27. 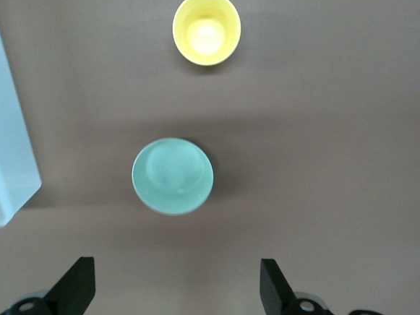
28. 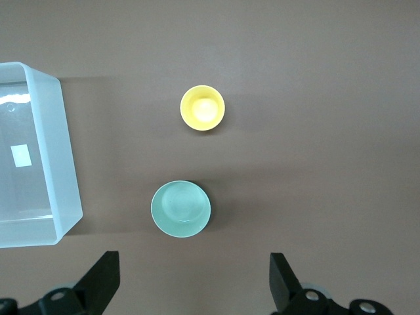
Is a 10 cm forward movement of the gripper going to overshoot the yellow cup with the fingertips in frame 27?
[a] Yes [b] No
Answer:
b
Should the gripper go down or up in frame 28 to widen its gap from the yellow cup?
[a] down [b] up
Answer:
a
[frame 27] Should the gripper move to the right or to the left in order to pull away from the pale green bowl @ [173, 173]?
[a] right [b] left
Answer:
a
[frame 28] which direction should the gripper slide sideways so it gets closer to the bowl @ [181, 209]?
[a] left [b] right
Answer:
a
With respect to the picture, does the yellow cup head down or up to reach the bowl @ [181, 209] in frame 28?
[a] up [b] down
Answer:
b
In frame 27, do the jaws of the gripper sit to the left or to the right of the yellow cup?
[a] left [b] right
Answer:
a
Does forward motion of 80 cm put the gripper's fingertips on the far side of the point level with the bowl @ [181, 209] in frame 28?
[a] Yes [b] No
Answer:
a
